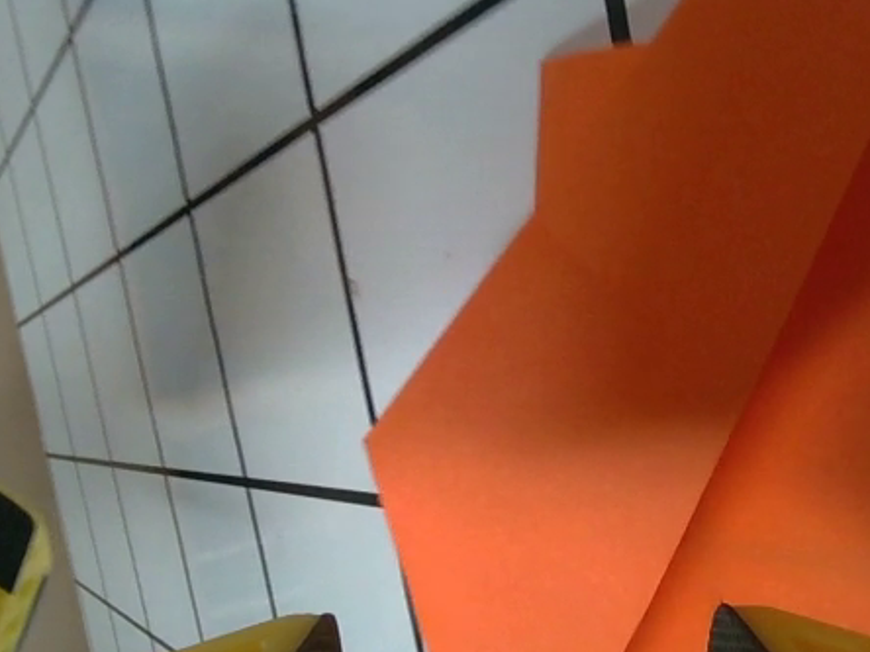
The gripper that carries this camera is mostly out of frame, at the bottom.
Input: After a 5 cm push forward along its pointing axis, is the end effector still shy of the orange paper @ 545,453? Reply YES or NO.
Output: NO
